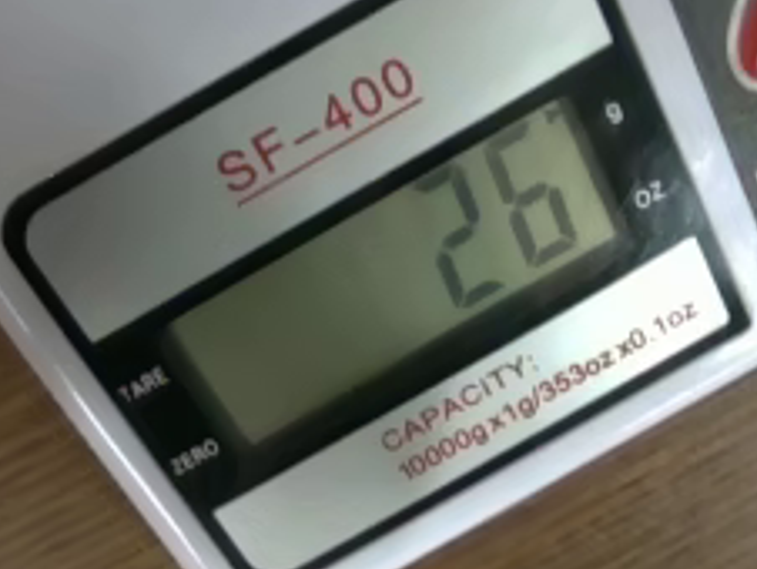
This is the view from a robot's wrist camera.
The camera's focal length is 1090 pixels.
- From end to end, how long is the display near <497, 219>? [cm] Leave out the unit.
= 4.9
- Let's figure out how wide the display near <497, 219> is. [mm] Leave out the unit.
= 17
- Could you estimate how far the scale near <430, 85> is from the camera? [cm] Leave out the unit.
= 11.4
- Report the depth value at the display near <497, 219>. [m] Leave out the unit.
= 0.121
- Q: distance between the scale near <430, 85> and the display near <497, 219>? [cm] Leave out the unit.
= 1.7
